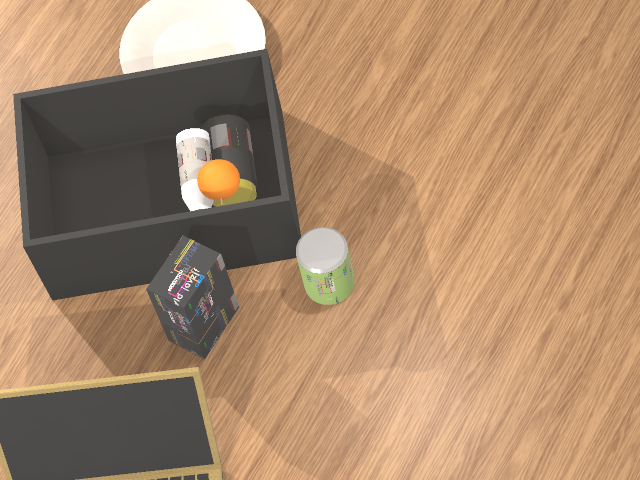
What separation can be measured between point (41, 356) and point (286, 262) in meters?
0.38

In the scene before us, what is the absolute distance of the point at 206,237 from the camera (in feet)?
8.54

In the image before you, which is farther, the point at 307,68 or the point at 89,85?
the point at 307,68

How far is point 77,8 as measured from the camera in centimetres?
295.4

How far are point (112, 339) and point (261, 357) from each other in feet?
0.73

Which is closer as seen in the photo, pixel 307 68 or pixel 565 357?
pixel 565 357

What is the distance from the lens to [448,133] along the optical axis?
276.4 cm

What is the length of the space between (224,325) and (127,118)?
0.36 metres

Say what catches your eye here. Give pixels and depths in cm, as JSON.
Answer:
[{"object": "bottle", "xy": [191, 165], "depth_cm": 266.1}]

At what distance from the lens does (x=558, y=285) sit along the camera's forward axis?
2.62 m

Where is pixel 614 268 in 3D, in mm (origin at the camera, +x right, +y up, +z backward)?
(425, -41, -2625)

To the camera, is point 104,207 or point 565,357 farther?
point 104,207

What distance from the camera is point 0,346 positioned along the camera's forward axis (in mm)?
2678

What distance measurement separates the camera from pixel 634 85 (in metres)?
2.77

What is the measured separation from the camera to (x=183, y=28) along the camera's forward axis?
2.91m

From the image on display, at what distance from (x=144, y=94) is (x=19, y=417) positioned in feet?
1.76

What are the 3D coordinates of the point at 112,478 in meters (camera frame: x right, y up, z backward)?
(-0.290, -0.333, -2.543)

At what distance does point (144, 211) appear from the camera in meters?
2.75
